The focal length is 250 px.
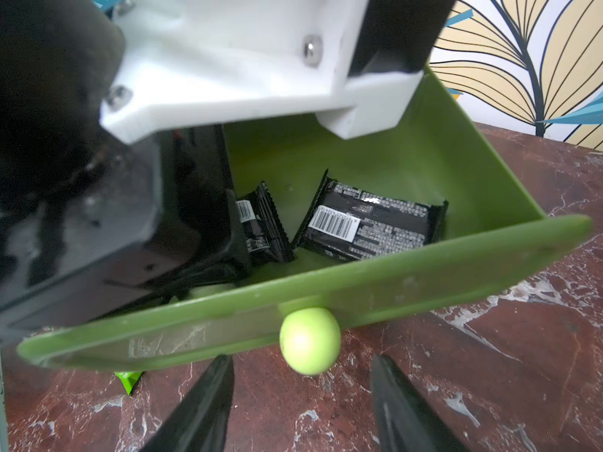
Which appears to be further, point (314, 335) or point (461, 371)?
point (461, 371)

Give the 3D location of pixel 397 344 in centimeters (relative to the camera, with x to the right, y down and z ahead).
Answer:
(9.2, 10.6, 24.6)

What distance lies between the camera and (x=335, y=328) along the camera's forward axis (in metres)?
0.085

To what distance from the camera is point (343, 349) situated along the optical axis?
0.822 ft

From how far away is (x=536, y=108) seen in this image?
0.389 meters

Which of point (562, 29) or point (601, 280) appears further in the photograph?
point (562, 29)

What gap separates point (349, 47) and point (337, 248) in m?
0.094

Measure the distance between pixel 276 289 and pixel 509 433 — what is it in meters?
0.241

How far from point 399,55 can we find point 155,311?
0.098 meters

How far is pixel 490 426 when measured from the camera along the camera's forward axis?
0.199 meters

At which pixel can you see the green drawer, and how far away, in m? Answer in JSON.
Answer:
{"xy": [453, 254], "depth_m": 0.075}

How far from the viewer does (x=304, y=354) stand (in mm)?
80

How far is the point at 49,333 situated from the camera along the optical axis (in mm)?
79

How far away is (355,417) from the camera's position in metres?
0.216

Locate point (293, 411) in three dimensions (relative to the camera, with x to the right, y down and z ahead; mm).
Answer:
(-7, 152, 226)

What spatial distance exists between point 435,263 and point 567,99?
0.479 meters

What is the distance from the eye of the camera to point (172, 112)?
56 mm

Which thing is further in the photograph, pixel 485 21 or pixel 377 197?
pixel 485 21
